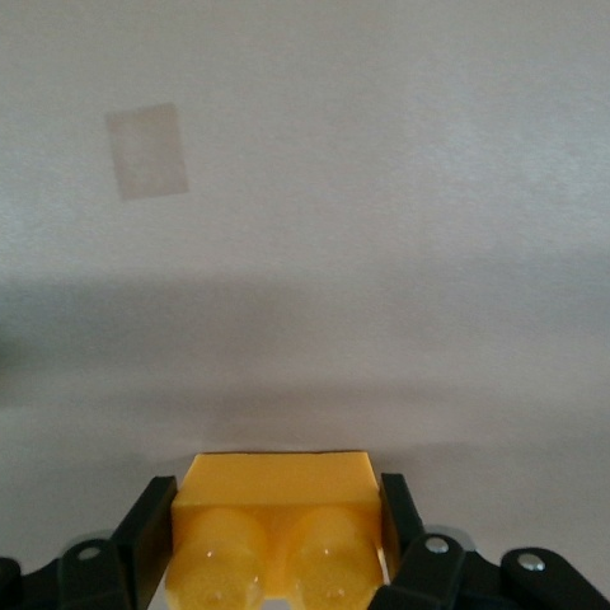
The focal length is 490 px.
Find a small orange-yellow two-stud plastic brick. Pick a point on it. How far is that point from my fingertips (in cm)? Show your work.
Where the fingertips would meet: pixel (279, 496), depth ≈ 16.4 cm
Small orange-yellow two-stud plastic brick: pixel (268, 524), depth ≈ 14.1 cm
Ahead = object depth − fingertip depth = 14.1 − 16.4 = -2.3 cm
Right of the fingertips ≈ -0.2 cm
Down from the fingertips ≈ -0.1 cm
Total distance = √(ahead² + right² + down²) = √((-2.3)² + (-0.2)² + (-0.1)²) = 2.3 cm
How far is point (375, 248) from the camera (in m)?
0.17
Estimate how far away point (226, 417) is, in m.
0.18
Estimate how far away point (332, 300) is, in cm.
17.3
